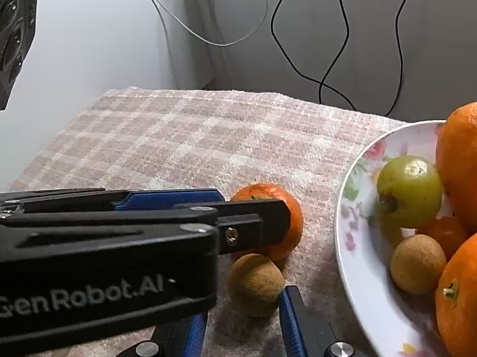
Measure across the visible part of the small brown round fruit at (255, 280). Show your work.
Physical span: about 2.6 cm
Opposite edges: (245, 313), (264, 256)
Apparent span = sqrt((264 - 245)^2 + (313 - 256)^2) = 60 px
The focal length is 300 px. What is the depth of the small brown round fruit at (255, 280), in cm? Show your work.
Depth = focal length * physical span / apparent span = 300 * 2.6 / 60 = 13.0 cm
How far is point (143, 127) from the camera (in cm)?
26.4
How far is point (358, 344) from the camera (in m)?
0.118
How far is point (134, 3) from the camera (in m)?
0.358
